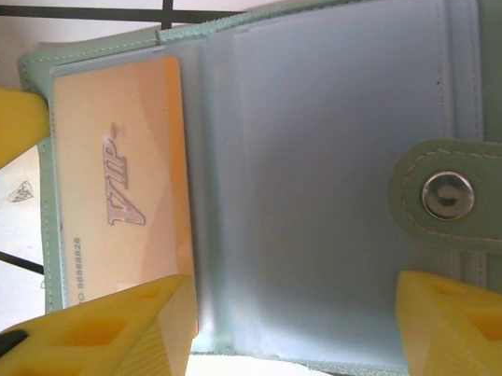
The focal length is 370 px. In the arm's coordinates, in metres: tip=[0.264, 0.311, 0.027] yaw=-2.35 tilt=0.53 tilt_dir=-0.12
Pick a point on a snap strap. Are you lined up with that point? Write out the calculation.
Snap strap: at (494, 194)
Going straight down, the gripper lands at: (302, 283)
Offset right in the picture ~ 0.043 m
Offset up in the picture ~ 0.027 m
Picture right, in the arm's axes = (cos(yaw), sin(yaw)) = (cos(-2.35), sin(-2.35)) = (-0.703, -0.711)
Picture up, in the arm's axes = (-sin(yaw), cos(yaw)) = (0.711, -0.703)
Move = offset right * picture right + offset up * picture up = 0.043 * (-0.703, -0.711) + 0.027 * (0.711, -0.703) = (-0.011, -0.050) m
Target = tip + move = (0.264, 0.311) + (-0.011, -0.050) = (0.253, 0.261) m
Length of the move = sqrt((-0.011)**2 + (-0.050)**2) = 0.051 m
Lined up (within 0.02 m)? 0.051 >= 0.02, so no
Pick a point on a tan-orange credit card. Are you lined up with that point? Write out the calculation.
Tan-orange credit card: at (120, 180)
Going straight down, the gripper lands at: (302, 283)
Offset right in the picture ~ -0.061 m
Offset up in the picture ~ 0.027 m
Picture right, in the arm's axes = (cos(yaw), sin(yaw)) = (cos(-2.35), sin(-2.35)) = (-0.703, -0.711)
Picture up, in the arm's axes = (-sin(yaw), cos(yaw)) = (0.711, -0.703)
Move = offset right * picture right + offset up * picture up = -0.061 * (-0.703, -0.711) + 0.027 * (0.711, -0.703) = (0.062, 0.024) m
Target = tip + move = (0.264, 0.311) + (0.062, 0.024) = (0.326, 0.335) m
Length of the move = sqrt(0.062**2 + 0.024**2) = 0.066 m
Lined up (within 0.02 m)? 0.066 >= 0.02, so no
